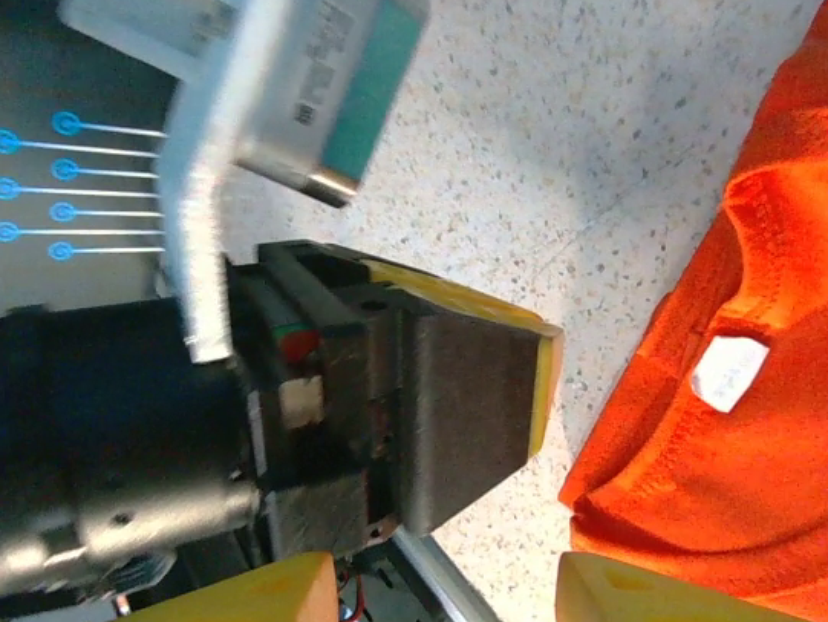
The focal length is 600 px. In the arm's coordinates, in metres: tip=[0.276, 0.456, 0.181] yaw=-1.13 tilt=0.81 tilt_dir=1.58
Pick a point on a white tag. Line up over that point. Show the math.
White tag: pixel (729, 368)
Going straight down, the gripper lands at: (748, 413)
Error right in the picture ≈ -0.007 m
Error up in the picture ≈ 0.014 m
Picture right, in the arm's axes = (cos(yaw), sin(yaw)) = (cos(-1.13), sin(-1.13)) = (0.427, -0.904)
Picture up, in the arm's axes = (-sin(yaw), cos(yaw)) = (0.904, 0.427)
Move = error right × picture right + error up × picture up = -0.007 × (0.427, -0.904) + 0.014 × (0.904, 0.427) = (0.010, 0.012) m
Target = tip + move = (0.276, 0.456) + (0.010, 0.012) = (0.286, 0.468) m
Distance to move = √(0.010² + 0.012²) = 0.016 m
Already lined up (within 0.02 m)? 0.016 < 0.02, so yes
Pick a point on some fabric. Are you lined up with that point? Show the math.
Fabric: pixel (782, 503)
Going straight down, the gripper lands at: (748, 413)
Error right in the picture ≈ 0.012 m
Error up in the picture ≈ -0.028 m
Picture right, in the arm's axes = (cos(yaw), sin(yaw)) = (cos(-1.13), sin(-1.13)) = (0.427, -0.904)
Picture up, in the arm's axes = (-sin(yaw), cos(yaw)) = (0.904, 0.427)
Move = error right × picture right + error up × picture up = 0.012 × (0.427, -0.904) + (-0.028) × (0.904, 0.427) = (-0.020, -0.023) m
Target = tip + move = (0.276, 0.456) + (-0.020, -0.023) = (0.256, 0.433) m
Distance to move = √((-0.020)² + (-0.023)²) = 0.030 m
Lined up (within 0.02 m)? 0.030 ≥ 0.02, so no
